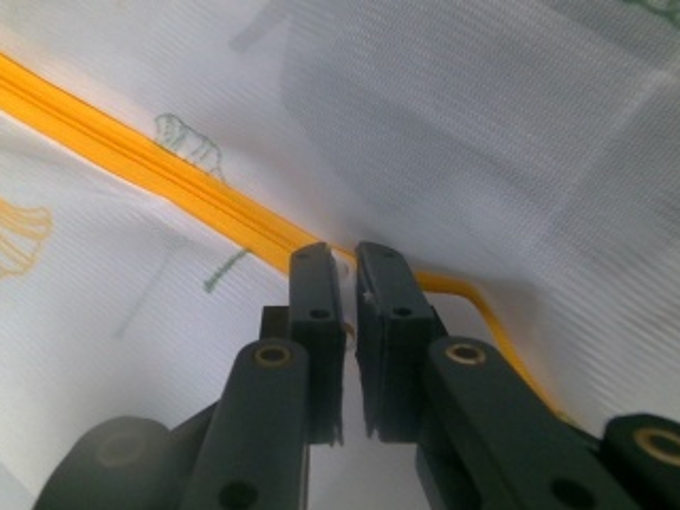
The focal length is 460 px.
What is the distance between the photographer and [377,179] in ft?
0.348

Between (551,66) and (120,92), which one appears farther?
(120,92)

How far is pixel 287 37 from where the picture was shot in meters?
0.099

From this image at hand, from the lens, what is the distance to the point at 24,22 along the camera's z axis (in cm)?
12.1

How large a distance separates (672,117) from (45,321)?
0.570 feet

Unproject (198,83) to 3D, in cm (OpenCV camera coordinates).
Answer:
(-3.5, -4.2, 11.1)

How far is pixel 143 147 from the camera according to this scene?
0.123 metres

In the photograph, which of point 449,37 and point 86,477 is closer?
point 86,477

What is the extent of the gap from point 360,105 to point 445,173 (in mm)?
23

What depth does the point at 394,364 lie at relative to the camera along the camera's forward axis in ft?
0.259

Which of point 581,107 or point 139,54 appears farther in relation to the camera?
point 139,54

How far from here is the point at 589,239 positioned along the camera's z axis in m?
0.094

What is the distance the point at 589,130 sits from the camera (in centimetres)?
9.1

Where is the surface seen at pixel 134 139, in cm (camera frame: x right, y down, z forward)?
(-5.7, -3.2, 12.3)

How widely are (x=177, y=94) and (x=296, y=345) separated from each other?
78 mm

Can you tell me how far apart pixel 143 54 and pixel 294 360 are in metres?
0.089

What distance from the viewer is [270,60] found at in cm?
10.2
